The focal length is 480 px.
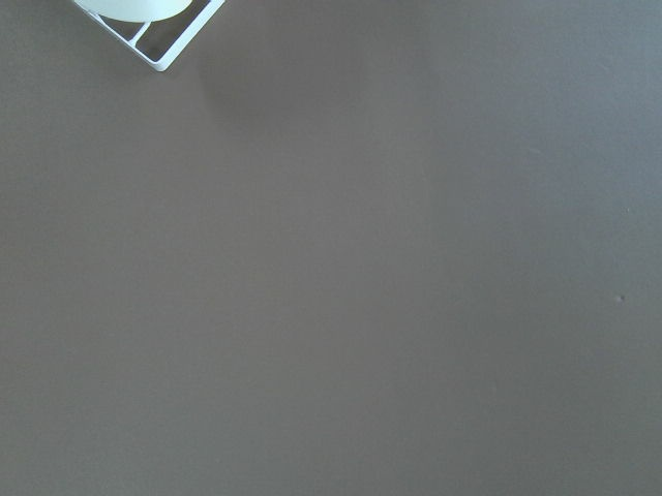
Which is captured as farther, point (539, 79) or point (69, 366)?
point (539, 79)

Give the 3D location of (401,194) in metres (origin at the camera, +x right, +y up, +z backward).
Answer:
(0.056, 0.044, -0.380)

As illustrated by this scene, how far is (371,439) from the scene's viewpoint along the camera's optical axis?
37.2cm

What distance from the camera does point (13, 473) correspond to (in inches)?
13.98

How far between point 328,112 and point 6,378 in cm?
31.6

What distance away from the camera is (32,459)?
356 millimetres

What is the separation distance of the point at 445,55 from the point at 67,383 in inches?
15.26

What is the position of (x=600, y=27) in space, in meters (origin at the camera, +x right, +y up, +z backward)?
(0.222, 0.185, -0.395)

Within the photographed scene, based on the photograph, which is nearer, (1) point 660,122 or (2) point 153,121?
(2) point 153,121

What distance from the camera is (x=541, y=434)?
380mm

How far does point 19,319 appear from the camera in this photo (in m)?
0.359

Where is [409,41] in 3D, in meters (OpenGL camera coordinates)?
(0.062, 0.167, -0.385)

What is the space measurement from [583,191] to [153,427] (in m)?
0.385

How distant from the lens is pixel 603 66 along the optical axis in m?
0.394

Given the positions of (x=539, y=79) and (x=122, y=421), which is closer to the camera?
(x=122, y=421)

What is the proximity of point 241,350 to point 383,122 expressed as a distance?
21.0 cm

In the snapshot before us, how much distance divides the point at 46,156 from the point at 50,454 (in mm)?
224

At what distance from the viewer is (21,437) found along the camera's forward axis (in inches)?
14.02

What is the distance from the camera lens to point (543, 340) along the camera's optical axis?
383mm

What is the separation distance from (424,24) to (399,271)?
199 millimetres

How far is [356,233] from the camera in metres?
0.377
